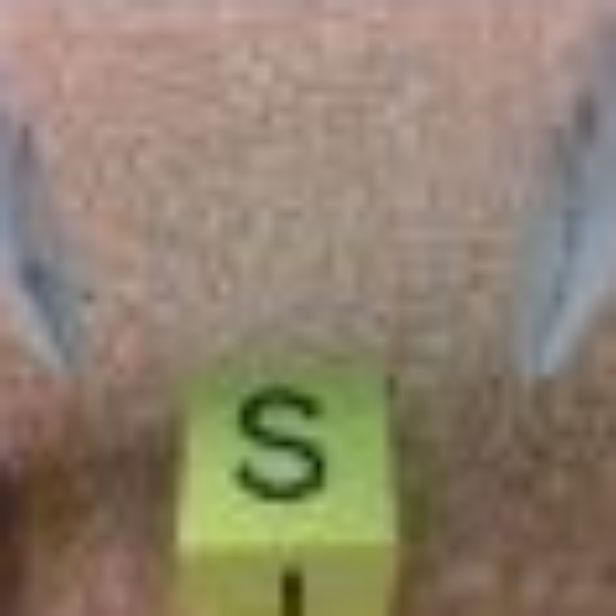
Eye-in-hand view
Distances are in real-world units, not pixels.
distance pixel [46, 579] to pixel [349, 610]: 6 cm
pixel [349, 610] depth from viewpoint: 18 cm
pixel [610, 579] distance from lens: 20 cm
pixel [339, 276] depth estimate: 25 cm
